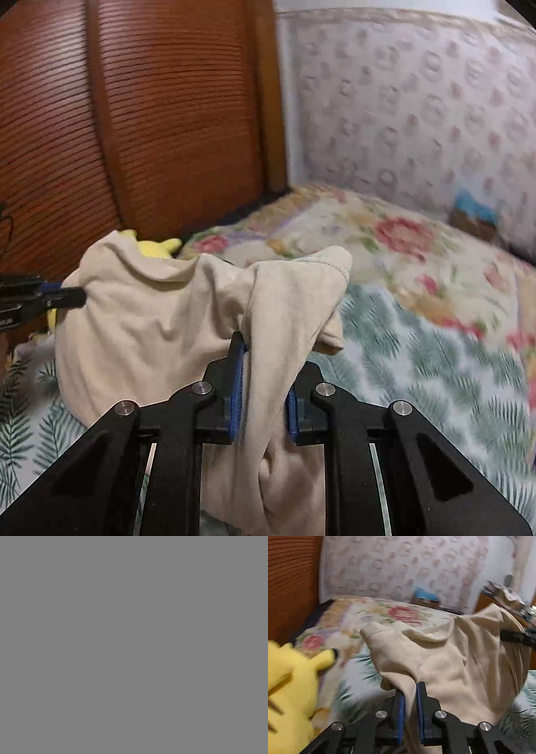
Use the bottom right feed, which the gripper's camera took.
Depth reading at the cluttered desk at (507, 597)? Reply in plain English.
=> From where the picture was taken, the cluttered desk at (507, 597) is about 1.357 m away.
is the padded headboard at (401, 550) behind the small beige garment at (455, 661) depth-wise
Write 1 for yes and 0 for no.
=> 1
distance from the surface at (448, 575) to the floral quilt at (389, 616)? Reply in plain English.
=> The straight-line distance between the surface at (448, 575) and the floral quilt at (389, 616) is 1.264 m.
Along the viewing direction, how far away is the floral quilt at (389, 616)? Reply in plain English.
=> Looking through the camera, the floral quilt at (389, 616) is about 1.054 m away.
Would you say the surface at (528, 620) is behind the surface at (465, 638), depth-wise, from the camera's view? Write 1 for yes and 0 for no.
=> 1
